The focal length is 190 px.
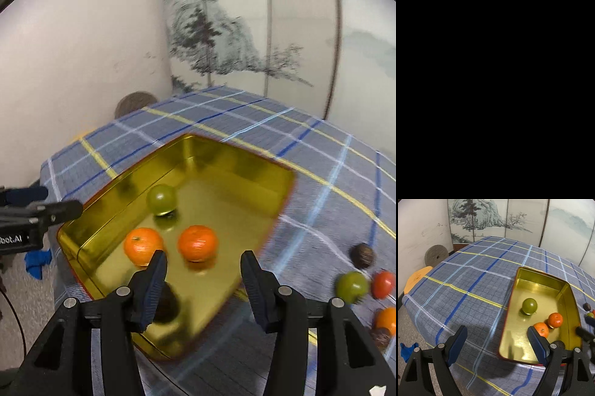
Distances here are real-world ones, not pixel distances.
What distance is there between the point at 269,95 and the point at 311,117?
681 millimetres

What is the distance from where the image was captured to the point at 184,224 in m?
0.217

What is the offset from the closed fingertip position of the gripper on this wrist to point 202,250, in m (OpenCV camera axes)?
(0.000, 0.005, 0.036)

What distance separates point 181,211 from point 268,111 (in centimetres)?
41.9

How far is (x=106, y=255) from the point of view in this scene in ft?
0.631

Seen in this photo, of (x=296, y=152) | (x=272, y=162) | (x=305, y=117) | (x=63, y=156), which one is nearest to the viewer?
(x=272, y=162)

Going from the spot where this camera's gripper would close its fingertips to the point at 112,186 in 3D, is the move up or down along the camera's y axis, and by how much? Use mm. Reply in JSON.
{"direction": "up", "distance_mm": 57}

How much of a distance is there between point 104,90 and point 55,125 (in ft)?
1.641

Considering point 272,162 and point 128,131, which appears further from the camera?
point 128,131

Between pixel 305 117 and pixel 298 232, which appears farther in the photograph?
pixel 305 117

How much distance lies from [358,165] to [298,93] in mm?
707

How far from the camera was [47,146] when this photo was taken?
1154 mm

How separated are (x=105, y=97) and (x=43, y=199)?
5.086 feet

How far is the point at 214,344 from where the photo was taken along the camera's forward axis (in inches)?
4.92

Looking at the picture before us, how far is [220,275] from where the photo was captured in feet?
0.563

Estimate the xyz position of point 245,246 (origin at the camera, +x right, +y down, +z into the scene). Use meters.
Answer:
(0.052, 0.052, 0.192)

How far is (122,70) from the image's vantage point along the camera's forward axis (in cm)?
125.9

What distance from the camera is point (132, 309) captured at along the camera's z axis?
63 mm

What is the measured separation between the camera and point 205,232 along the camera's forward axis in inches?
6.79

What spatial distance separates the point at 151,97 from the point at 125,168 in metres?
1.520

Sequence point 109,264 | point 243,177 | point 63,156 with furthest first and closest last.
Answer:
1. point 63,156
2. point 243,177
3. point 109,264

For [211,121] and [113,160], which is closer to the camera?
[113,160]

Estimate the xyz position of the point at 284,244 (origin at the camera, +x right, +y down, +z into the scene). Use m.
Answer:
(0.096, 0.051, 0.187)

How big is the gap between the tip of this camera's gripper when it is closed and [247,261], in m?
0.039

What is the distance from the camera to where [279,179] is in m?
0.223

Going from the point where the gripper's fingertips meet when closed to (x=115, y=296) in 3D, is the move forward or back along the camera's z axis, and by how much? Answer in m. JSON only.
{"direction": "back", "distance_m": 0.060}

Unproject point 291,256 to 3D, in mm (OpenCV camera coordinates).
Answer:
(100, 62, 176)
